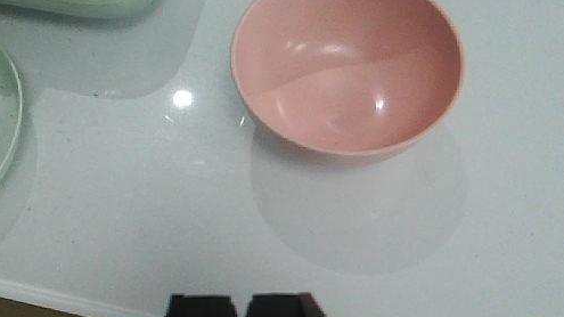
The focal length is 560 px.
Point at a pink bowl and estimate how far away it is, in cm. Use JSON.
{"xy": [346, 61], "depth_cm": 38.0}
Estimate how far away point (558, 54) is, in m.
0.395
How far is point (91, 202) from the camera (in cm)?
35.9
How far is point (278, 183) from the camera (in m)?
0.362
